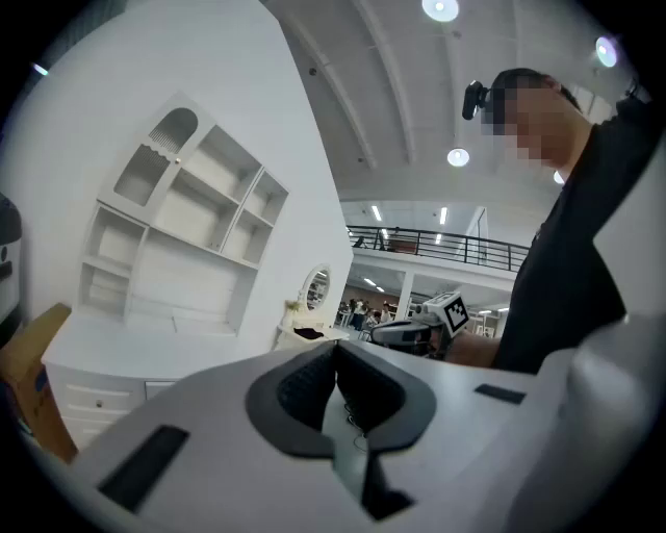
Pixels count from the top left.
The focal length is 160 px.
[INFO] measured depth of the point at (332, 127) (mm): 4049
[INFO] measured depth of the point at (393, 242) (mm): 4659
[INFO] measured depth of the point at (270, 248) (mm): 1332
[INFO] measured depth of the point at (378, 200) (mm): 5342
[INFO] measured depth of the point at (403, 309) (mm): 3712
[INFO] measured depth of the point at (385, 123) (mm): 3565
